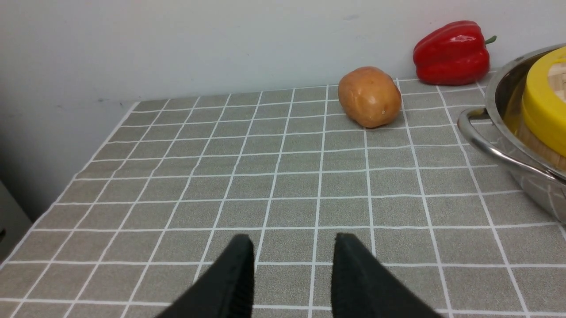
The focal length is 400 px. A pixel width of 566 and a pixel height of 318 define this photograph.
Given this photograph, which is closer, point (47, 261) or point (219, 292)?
point (219, 292)

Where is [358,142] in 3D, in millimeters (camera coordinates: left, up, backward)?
(-77, 22, -417)

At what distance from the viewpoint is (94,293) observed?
30.5cm

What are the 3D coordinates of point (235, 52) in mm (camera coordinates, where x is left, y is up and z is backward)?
(65, 148, -531)

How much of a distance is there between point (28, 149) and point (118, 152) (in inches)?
11.87

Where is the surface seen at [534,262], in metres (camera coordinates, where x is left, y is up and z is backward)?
(-0.169, -0.067, -0.271)

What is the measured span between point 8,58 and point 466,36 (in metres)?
0.604

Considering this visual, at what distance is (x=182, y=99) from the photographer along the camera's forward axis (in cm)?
57.7

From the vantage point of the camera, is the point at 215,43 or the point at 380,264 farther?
the point at 215,43

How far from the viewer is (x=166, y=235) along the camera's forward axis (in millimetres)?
346

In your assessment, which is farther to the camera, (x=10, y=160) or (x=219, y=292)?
(x=10, y=160)

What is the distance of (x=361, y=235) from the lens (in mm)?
313

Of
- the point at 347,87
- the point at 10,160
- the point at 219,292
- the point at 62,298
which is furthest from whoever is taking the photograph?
the point at 10,160

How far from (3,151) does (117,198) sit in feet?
1.386

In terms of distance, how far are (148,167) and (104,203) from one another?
2.46 inches

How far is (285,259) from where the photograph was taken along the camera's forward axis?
0.304 m

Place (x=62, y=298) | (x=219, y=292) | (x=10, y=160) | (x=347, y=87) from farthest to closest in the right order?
(x=10, y=160) > (x=347, y=87) > (x=62, y=298) > (x=219, y=292)

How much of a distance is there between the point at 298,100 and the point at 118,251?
28.6 cm

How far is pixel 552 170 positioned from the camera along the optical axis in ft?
0.796

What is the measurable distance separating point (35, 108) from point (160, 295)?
47.4 centimetres

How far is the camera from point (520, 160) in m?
0.263

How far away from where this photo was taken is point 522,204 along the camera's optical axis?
314 millimetres

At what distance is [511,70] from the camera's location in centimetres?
34.3
